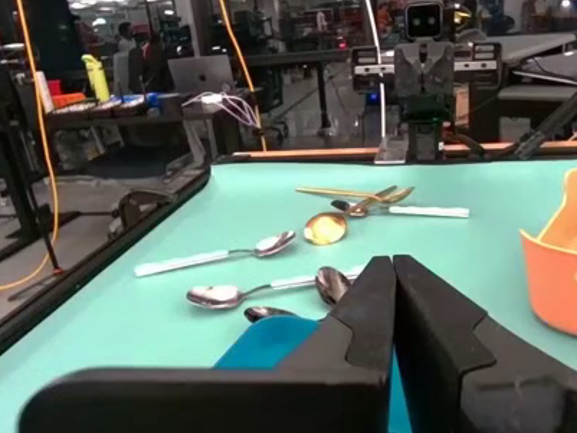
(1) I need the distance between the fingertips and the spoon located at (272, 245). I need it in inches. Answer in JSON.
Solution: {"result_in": 16.7}
